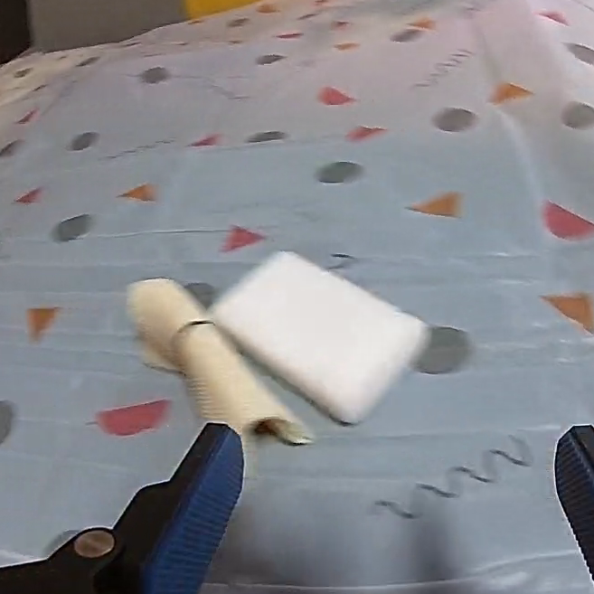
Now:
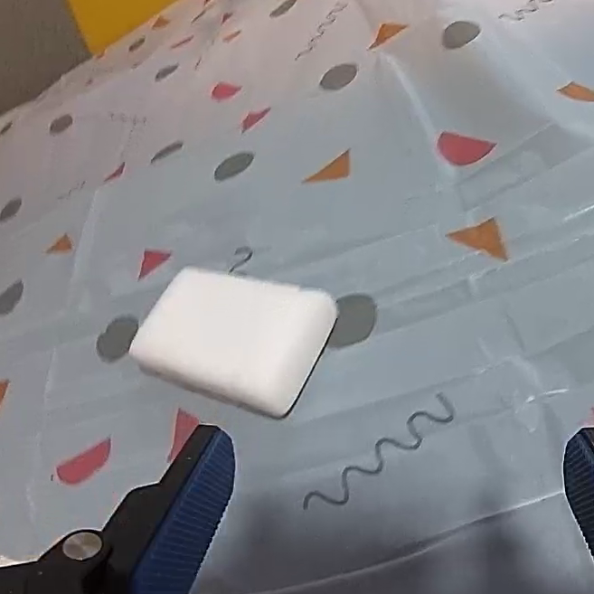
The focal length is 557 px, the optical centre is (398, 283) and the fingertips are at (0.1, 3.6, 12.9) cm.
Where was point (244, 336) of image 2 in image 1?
[334, 337]
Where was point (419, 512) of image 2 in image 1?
[484, 540]
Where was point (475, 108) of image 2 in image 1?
[583, 188]
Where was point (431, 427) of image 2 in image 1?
[507, 466]
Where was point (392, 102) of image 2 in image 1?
[505, 160]
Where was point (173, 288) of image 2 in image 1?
[263, 270]
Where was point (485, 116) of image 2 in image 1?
[592, 198]
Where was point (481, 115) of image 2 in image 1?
[588, 196]
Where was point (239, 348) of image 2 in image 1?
[326, 346]
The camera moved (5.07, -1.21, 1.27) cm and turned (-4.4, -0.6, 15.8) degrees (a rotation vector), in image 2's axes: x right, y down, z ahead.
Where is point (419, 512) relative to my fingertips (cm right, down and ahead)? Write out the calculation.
In image 1: (484, 540)
Lens distortion: too large to triangulate
Estimated depth: about 18.8 cm
Right of the camera: about 0.8 cm
Down from the camera: about 8.2 cm
Offset = (right, down, depth) - fingertips = (0.8, 8.2, 18.8) - (0.1, 3.6, 12.9) = (0.7, 4.6, 5.9) cm
If I closed now, would that point be between the fingertips? no
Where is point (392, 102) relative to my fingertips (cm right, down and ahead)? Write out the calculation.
In image 1: (505, 160)
Lens distortion: small
With the camera's turn undone = (505, 160) rotated by (4.4, 0.6, -15.8) degrees = (469, 88)
Shift in x = 469 - 392 = 77 px
Pixels from centre = 469 - 398 = 71 px
Depth = (focal length * move right - pixels from centre * move ahead) / shift = (557 * 5.07 - 71 * 1.27) / 77 = (2823.99 - 90.17) / 77 = 2733.82 / 77 = 35.5 cm
Right of the camera: about -0.4 cm
Down from the camera: about -12.0 cm
Offset = (right, down, depth) - fingertips = (-0.4, -12.0, 35.5) - (0.1, 3.6, 12.9) = (-0.5, -15.6, 22.6) cm
If I closed now, would that point be between the fingertips? no
